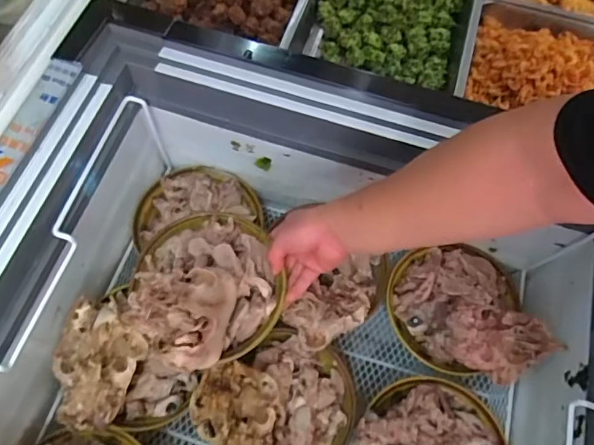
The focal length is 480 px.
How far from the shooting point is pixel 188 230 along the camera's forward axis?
0.641 m

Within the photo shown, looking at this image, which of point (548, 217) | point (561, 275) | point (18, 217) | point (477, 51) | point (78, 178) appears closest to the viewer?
point (548, 217)

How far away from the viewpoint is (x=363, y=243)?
534 mm

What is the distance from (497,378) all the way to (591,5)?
24.07 inches

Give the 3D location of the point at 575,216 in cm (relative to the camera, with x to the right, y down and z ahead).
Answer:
(22.0, -0.5, 38.7)

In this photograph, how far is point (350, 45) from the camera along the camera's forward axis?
0.713 metres

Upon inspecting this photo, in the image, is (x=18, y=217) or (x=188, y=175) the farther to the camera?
(x=188, y=175)

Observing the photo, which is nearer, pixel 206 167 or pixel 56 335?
pixel 56 335

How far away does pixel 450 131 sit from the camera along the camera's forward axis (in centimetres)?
59.1

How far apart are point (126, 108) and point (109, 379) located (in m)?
0.350

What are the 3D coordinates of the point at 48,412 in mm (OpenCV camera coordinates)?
(-331, 253, 634)

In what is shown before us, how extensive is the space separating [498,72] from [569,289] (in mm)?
308

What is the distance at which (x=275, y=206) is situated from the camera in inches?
32.00

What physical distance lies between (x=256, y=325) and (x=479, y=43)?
52.6 centimetres

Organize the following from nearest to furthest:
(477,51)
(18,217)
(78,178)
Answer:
1. (18,217)
2. (78,178)
3. (477,51)

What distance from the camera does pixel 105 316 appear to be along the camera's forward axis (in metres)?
0.594

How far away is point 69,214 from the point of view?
573 mm

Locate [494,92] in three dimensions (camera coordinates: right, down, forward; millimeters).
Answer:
(273, -180, 674)

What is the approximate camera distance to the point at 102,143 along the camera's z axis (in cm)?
61.5

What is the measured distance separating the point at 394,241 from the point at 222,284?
20.2cm

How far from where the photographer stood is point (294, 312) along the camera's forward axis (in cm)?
64.2

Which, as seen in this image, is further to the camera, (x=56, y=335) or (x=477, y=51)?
(x=477, y=51)

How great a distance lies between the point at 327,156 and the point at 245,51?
0.556 feet
